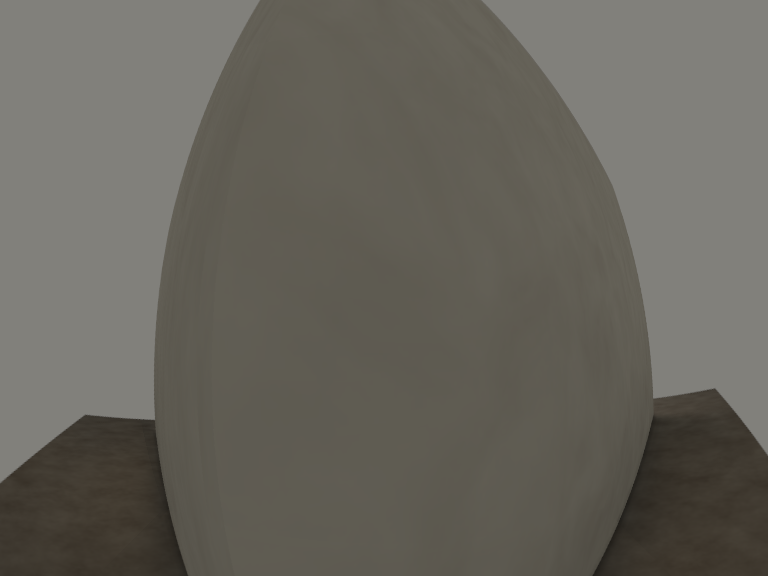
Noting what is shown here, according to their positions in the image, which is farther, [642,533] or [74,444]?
[74,444]

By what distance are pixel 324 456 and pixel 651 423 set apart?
3956mm

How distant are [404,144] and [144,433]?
4826mm

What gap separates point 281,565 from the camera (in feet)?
0.62

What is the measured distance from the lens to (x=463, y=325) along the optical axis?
41.0cm

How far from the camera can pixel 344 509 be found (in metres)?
0.24

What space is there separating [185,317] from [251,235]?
0.22 metres

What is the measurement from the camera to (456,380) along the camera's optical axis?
37.8 cm

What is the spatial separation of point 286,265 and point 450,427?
25.8cm

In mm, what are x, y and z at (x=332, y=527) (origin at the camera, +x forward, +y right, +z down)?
(229, -45, 210)

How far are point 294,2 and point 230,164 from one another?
32.4cm

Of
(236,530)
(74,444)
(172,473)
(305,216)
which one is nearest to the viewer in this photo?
(236,530)

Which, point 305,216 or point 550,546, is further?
point 550,546

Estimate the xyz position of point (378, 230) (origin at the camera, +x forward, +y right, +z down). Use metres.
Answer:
(0.347, -0.006, -0.062)

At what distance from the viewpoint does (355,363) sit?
0.949 ft

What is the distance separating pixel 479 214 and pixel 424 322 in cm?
24.4

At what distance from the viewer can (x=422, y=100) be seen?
487mm

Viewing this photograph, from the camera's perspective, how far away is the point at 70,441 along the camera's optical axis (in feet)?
6.73

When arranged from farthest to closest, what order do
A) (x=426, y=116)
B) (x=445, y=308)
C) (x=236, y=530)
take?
1. (x=426, y=116)
2. (x=445, y=308)
3. (x=236, y=530)

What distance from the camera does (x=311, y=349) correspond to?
0.26 meters

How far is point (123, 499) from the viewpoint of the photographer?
4.337 ft

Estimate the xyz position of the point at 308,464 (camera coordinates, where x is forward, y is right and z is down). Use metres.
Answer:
(0.235, -0.062, 0.144)

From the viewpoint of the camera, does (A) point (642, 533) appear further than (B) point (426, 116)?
Yes
